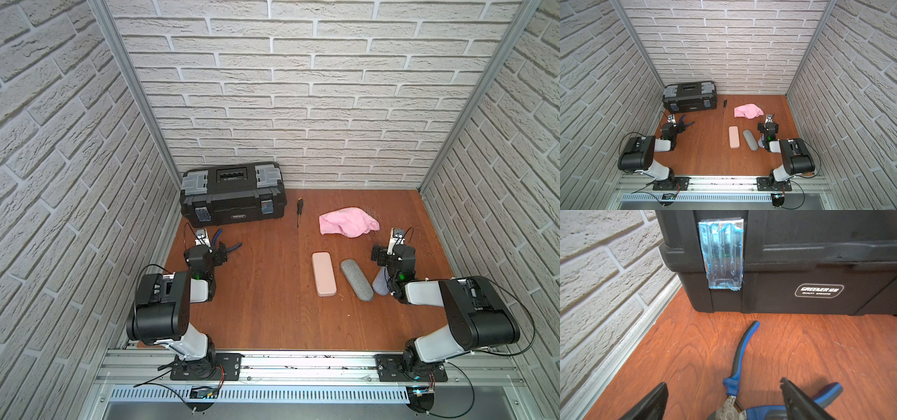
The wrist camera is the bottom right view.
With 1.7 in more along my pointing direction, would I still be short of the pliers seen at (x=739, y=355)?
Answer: Yes
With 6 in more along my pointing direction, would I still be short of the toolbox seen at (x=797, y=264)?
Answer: No
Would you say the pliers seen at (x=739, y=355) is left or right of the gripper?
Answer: Right, I think.
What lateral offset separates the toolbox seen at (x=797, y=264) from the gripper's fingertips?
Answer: 7.8 cm right, approximately.
